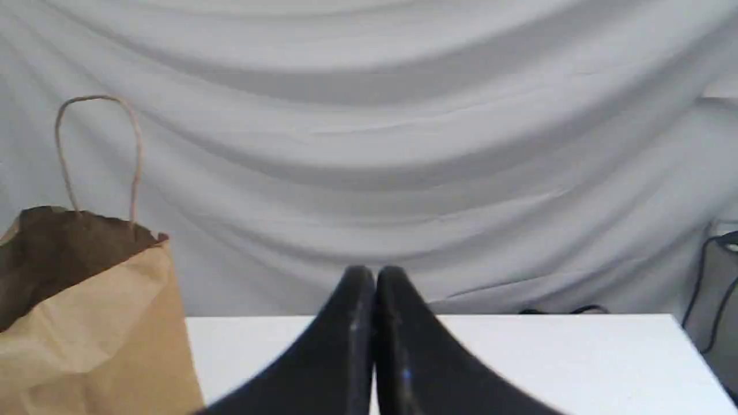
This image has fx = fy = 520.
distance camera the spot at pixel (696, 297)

116.2 centimetres or so.

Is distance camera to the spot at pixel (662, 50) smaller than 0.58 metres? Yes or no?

No.

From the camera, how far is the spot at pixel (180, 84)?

128.3 centimetres.

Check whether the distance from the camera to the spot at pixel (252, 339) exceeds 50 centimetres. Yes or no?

Yes.

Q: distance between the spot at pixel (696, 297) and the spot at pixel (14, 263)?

Roughly 125.8 centimetres.

